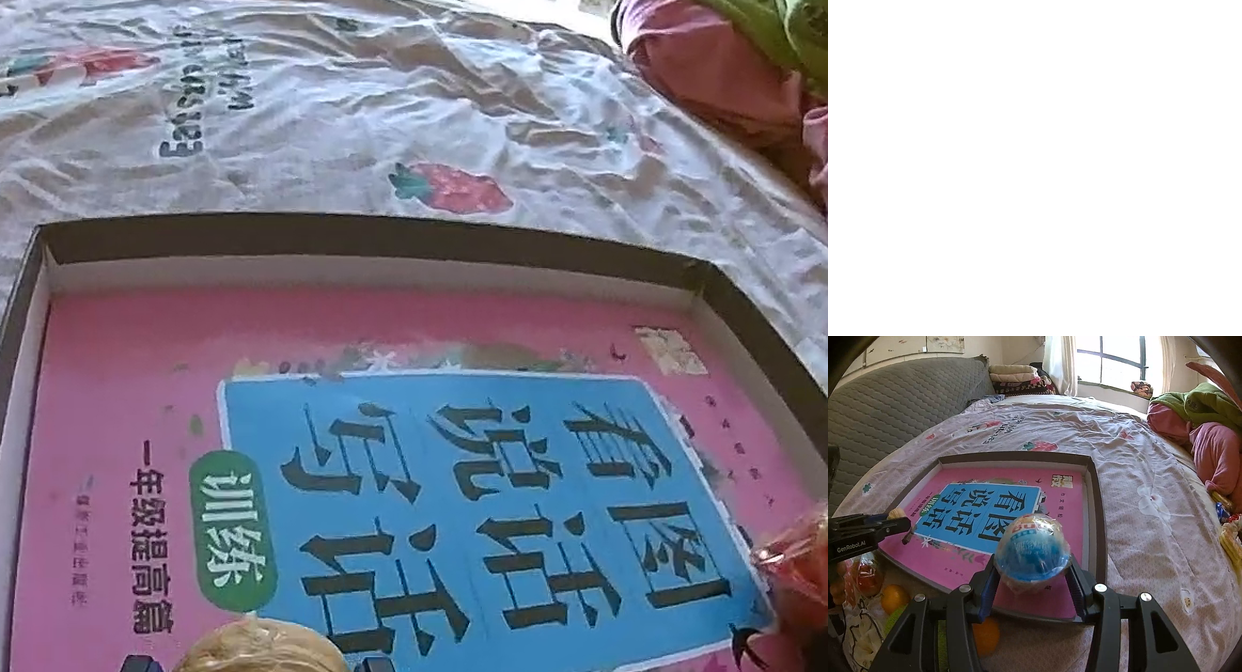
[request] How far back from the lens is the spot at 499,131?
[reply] About 46.4cm from the camera.
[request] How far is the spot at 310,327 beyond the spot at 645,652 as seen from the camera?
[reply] Roughly 7.1cm.
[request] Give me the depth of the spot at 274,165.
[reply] I'd estimate 33.3cm.
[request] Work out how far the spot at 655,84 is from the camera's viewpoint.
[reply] Roughly 84.0cm.
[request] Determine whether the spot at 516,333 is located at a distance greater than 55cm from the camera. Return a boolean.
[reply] False
